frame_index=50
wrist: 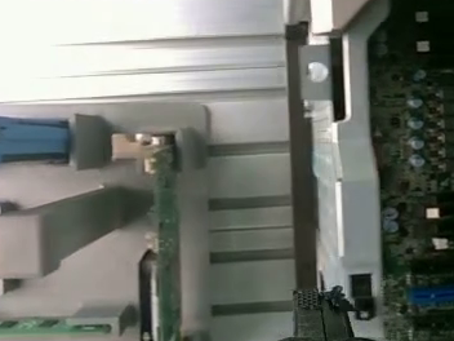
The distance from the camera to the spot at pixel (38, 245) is 24.6 centimeters.
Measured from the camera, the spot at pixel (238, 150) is 38.0 centimeters away.
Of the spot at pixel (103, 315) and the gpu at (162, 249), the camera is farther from the spot at pixel (103, 315).
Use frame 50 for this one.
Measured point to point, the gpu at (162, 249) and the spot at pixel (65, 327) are 11.4 centimeters apart.
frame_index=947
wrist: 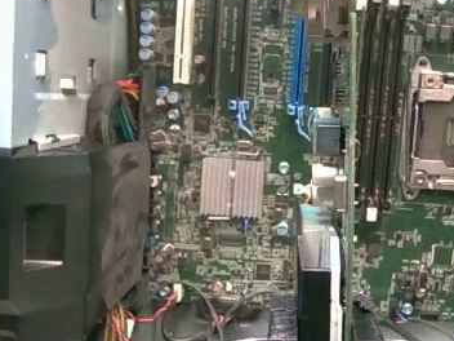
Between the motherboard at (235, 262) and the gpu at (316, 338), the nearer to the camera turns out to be the gpu.
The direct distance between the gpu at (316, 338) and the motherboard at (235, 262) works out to 26.3 centimeters.
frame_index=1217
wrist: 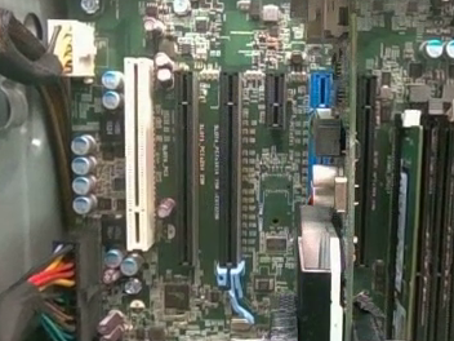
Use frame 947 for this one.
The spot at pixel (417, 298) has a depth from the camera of 36.7 centimeters.
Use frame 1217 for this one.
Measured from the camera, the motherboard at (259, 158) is 23.9 centimeters away.
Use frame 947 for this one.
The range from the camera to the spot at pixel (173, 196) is 38.1 centimeters.
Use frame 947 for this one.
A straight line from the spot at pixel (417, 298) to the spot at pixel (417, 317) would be 1.4 centimeters long.
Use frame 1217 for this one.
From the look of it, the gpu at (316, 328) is 11.7 centimeters from the camera.
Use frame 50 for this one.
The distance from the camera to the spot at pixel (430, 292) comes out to 35.0 centimeters.
